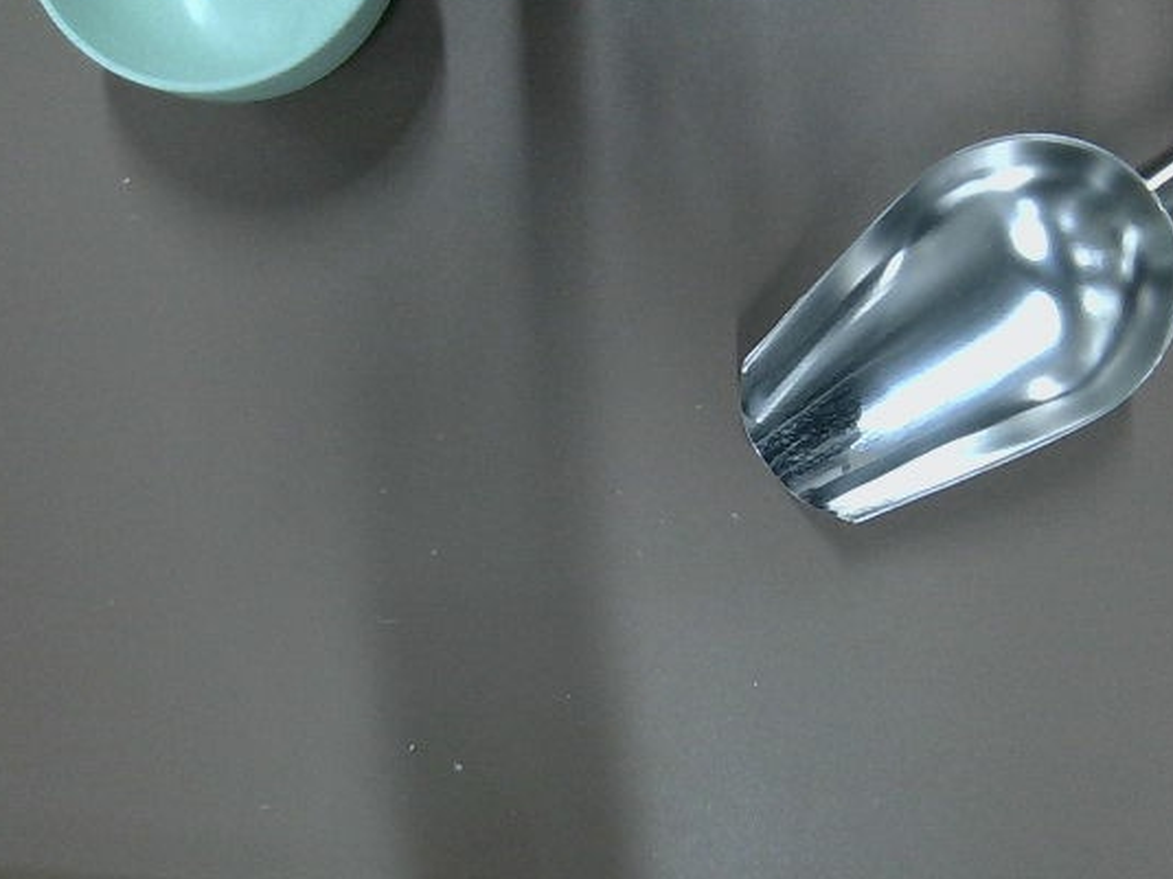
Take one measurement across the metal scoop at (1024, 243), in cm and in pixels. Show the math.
Physical size ≈ 9.7 cm
Edge pixels: (975, 145), (1109, 411)
Size in pixels = sqrt((1109 - 975)^2 + (411 - 145)^2) = 298 px
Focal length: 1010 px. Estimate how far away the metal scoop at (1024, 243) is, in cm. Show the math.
Depth = focal length * physical size / size in pixels = 1010 * 9.7 / 298 = 32.9 cm
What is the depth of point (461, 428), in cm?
38.6
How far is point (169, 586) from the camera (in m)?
0.400
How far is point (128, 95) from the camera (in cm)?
39.5
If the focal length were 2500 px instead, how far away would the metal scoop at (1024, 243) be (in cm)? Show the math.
Depth = focal length * physical size / size in pixels = 2500 * 9.7 / 298 = 81.4 cm
